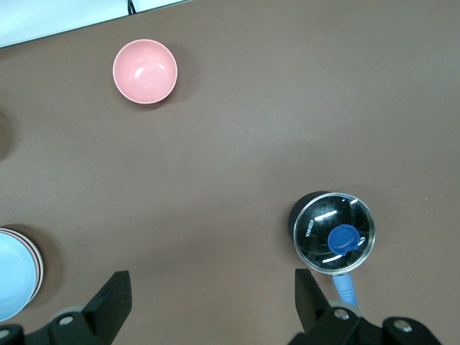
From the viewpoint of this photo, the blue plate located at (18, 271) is 62.8 cm away.
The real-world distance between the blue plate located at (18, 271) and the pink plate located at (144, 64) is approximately 55.3 cm.
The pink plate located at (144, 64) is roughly 13.8 cm across.
